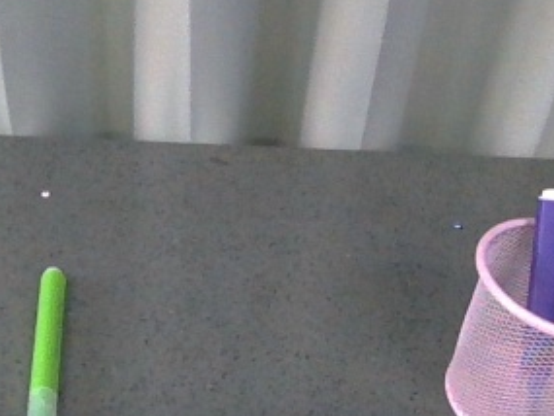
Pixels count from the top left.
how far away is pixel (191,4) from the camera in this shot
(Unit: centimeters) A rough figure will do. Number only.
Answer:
57
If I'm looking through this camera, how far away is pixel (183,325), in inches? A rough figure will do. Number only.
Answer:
19
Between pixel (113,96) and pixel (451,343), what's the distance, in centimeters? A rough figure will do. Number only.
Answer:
35
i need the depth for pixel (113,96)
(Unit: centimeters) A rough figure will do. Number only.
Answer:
67
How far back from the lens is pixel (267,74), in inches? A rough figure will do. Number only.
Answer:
26
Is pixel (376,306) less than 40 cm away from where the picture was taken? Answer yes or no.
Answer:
no
